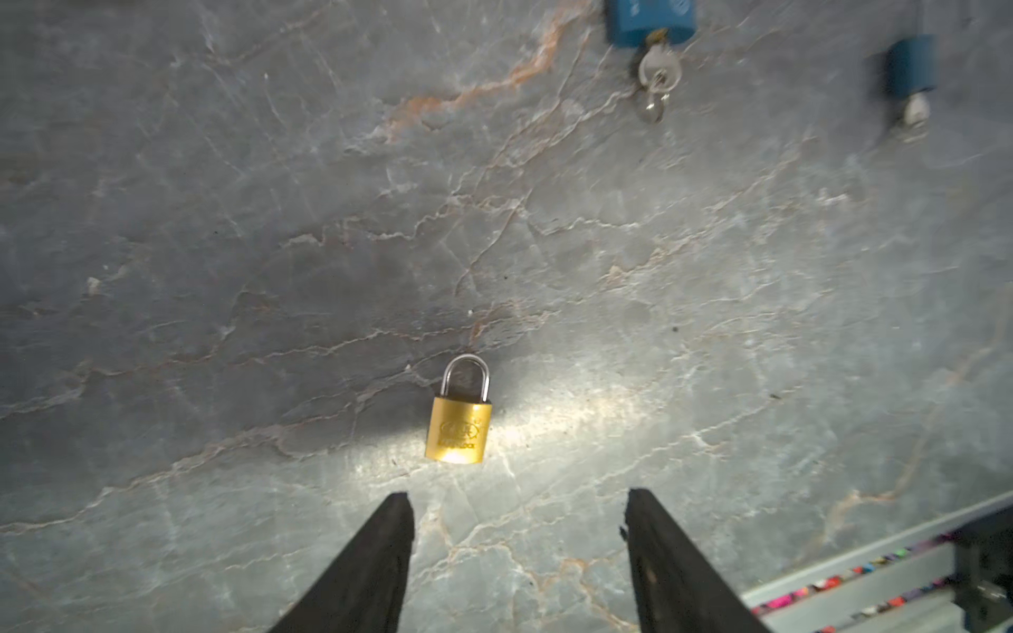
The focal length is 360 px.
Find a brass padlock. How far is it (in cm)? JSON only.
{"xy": [459, 423], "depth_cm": 14.6}
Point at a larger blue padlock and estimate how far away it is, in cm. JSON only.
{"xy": [624, 31], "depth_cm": 14.8}
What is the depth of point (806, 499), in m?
0.203
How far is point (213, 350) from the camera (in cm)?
13.6
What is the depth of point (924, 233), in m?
0.207
